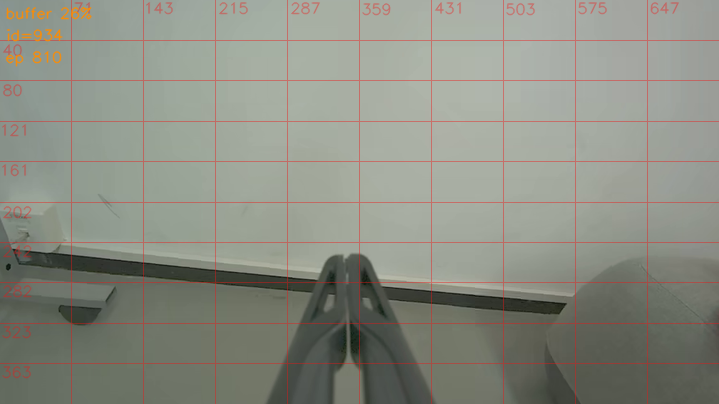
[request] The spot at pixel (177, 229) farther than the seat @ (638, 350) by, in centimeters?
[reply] approximately 21.1 cm
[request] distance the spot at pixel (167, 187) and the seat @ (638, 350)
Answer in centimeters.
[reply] approximately 81.8 cm
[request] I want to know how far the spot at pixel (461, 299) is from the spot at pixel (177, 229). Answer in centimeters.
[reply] approximately 67.8 cm
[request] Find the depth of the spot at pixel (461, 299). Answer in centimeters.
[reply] approximately 85.7 cm
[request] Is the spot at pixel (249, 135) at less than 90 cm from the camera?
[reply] yes
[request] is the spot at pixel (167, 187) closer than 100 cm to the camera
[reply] yes
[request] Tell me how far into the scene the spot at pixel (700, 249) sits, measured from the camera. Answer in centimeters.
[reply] approximately 86.2 cm
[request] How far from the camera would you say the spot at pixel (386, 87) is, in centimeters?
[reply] approximately 61.4 cm
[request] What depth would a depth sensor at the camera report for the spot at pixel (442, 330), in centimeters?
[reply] approximately 78.1 cm
